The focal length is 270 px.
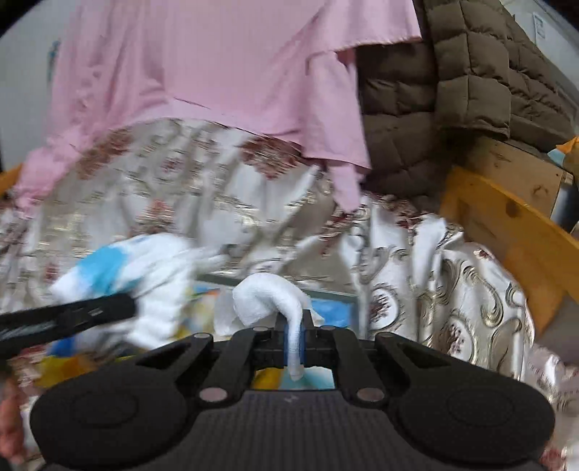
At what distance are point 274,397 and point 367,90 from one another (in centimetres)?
59.8

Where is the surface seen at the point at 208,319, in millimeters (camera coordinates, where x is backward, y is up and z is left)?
(-235, -63, 78)

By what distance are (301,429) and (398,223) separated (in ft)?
1.29

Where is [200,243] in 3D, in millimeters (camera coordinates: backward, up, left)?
(-396, 13, 141)

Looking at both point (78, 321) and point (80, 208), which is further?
point (80, 208)

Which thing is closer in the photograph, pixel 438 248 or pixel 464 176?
pixel 438 248

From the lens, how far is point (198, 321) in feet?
0.75

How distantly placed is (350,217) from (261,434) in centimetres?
46.5

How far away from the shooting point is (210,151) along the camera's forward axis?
44.1 cm

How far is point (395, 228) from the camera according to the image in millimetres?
393

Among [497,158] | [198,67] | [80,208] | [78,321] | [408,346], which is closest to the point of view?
[408,346]

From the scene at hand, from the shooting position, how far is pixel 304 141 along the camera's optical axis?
0.52m

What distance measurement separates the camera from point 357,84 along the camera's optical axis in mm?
491

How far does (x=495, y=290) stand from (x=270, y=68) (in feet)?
2.56

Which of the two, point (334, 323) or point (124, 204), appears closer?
point (334, 323)

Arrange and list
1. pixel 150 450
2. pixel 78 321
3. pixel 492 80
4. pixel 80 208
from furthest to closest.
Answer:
1. pixel 80 208
2. pixel 492 80
3. pixel 78 321
4. pixel 150 450

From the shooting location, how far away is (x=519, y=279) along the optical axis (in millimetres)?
272

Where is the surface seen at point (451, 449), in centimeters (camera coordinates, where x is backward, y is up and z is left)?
(-3.3, -3.6, -2.9)

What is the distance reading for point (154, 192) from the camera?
1.326 feet

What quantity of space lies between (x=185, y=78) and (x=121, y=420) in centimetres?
85.1

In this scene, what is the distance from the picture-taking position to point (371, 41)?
39.2 cm

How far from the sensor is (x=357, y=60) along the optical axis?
45.6 centimetres
